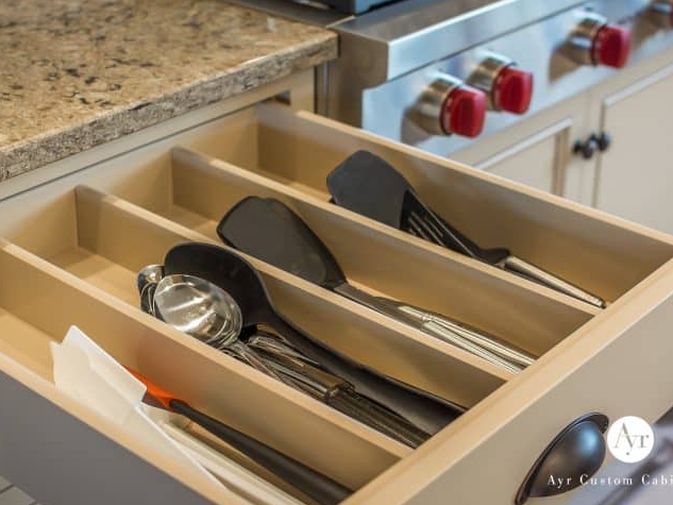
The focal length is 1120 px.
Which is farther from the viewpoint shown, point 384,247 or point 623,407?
point 384,247

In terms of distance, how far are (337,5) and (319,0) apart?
3 cm

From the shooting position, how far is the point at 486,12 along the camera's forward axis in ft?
3.88

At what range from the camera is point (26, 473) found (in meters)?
0.73

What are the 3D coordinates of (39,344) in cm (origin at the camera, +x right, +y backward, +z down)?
(-23, -85, 7)

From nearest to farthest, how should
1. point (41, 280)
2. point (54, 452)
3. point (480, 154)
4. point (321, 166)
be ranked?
1. point (54, 452)
2. point (41, 280)
3. point (321, 166)
4. point (480, 154)

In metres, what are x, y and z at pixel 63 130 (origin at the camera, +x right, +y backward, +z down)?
(-0.22, -0.89, -0.10)

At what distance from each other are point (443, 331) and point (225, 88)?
1.09 ft

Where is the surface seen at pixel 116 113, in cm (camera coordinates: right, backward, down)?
(-18, -93, -12)

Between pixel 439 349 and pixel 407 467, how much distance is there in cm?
16

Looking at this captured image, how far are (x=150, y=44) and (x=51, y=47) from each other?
9 cm

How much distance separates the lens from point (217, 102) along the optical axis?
1045 mm

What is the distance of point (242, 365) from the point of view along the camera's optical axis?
28.2 inches

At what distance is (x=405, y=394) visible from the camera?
2.40 ft

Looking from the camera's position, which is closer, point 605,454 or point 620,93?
point 605,454

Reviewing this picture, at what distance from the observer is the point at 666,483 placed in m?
1.65

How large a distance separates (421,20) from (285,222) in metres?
0.32

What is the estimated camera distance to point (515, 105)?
122 cm

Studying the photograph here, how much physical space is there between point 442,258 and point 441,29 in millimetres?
353

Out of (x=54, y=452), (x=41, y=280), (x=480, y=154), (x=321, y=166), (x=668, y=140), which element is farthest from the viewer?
(x=668, y=140)

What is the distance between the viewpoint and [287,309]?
2.77ft

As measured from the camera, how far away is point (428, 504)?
59cm

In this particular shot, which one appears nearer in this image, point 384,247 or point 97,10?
point 384,247
